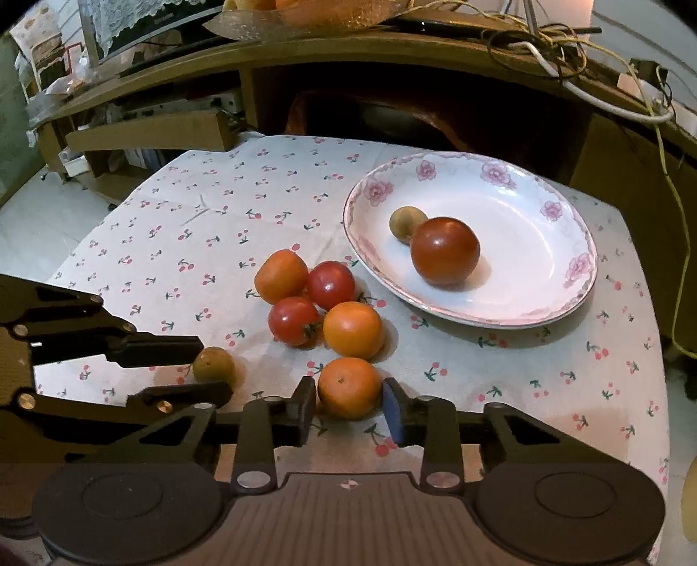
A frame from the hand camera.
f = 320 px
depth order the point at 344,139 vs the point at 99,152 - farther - the point at 99,152
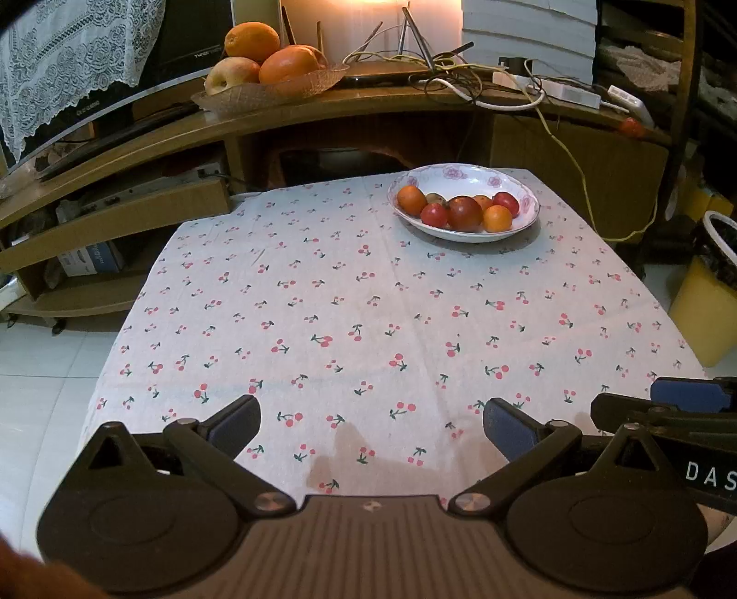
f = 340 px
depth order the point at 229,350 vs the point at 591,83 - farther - the point at 591,83
